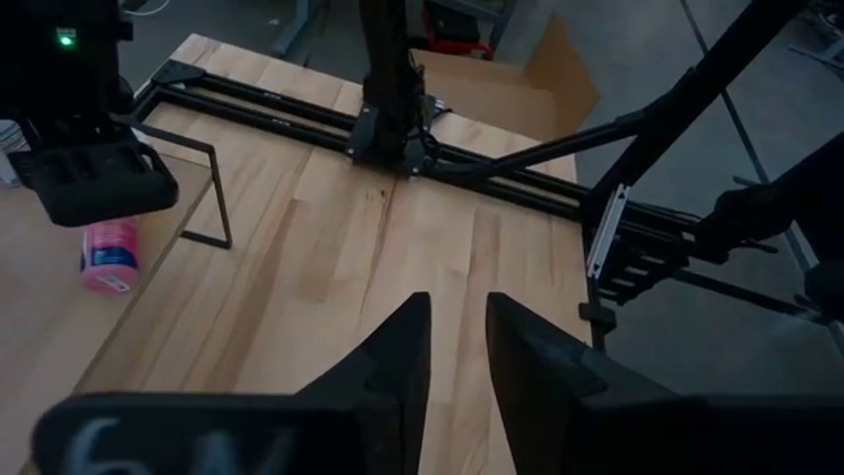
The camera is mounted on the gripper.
does the pink bottle fall within 200mm of gripper tips
Answer:
no
